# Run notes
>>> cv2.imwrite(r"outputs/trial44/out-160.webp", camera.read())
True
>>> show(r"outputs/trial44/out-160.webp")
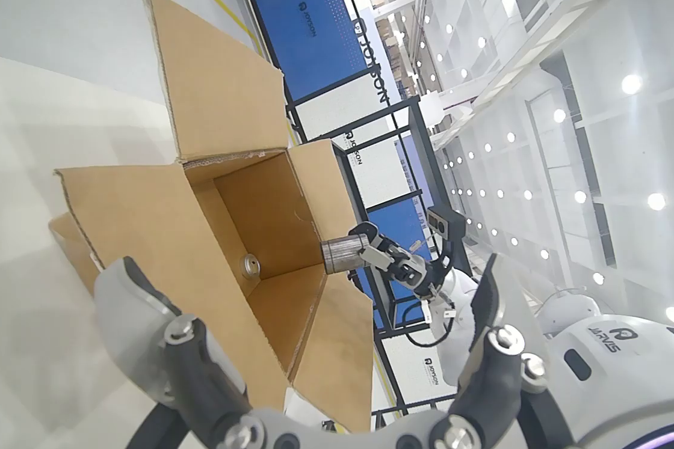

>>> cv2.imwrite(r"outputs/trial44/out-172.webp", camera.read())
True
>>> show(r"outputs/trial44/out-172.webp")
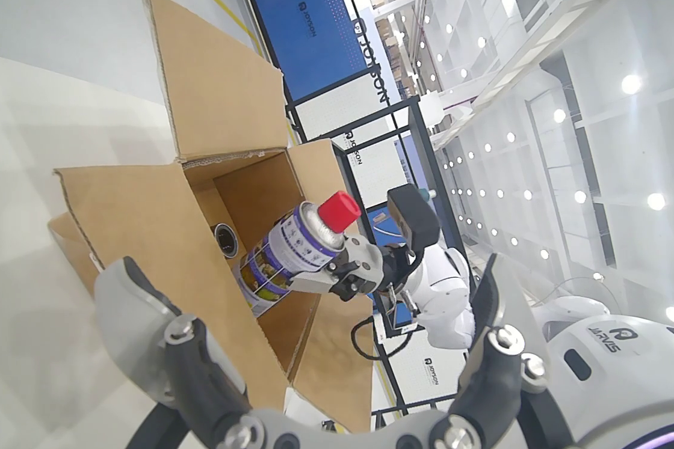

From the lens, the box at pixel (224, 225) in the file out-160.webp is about 52.6 cm away.
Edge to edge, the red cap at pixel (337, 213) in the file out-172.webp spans 3.6 cm.
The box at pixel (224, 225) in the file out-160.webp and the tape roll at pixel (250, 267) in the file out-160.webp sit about 9.1 cm from each other.
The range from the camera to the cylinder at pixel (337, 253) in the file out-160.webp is 41.5 cm.
